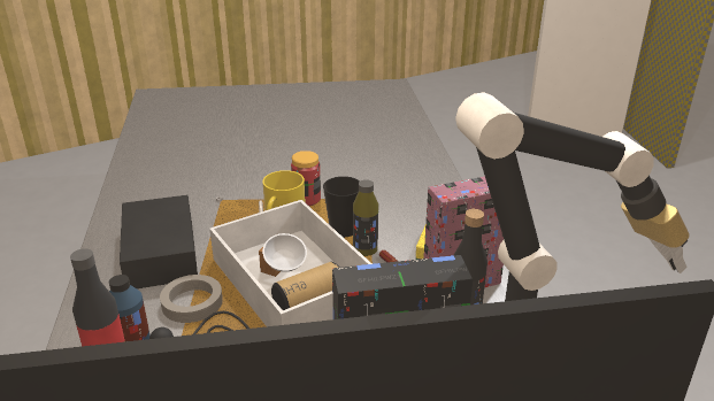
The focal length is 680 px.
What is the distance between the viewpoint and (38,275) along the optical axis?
2.571 m

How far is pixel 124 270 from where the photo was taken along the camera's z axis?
1278 millimetres

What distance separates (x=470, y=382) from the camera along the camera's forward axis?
729 mm

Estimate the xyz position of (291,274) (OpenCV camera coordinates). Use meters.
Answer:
(-0.126, 0.143, 1.337)

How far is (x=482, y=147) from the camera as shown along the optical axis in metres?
0.871

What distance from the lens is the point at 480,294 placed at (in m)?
1.157

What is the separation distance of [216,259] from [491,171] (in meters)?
0.654

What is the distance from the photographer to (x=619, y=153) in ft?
3.349

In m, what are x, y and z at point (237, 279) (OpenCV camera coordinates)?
(-0.220, 0.147, 1.283)

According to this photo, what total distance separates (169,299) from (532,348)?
0.751 m

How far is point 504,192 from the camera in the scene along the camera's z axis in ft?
3.082

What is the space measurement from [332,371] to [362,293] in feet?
0.703

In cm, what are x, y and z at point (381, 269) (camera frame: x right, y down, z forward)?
(3.4, 9.5, 93.4)

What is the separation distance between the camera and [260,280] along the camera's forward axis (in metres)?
1.319

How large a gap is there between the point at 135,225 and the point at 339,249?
15.87 inches

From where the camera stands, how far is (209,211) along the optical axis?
5.037 ft
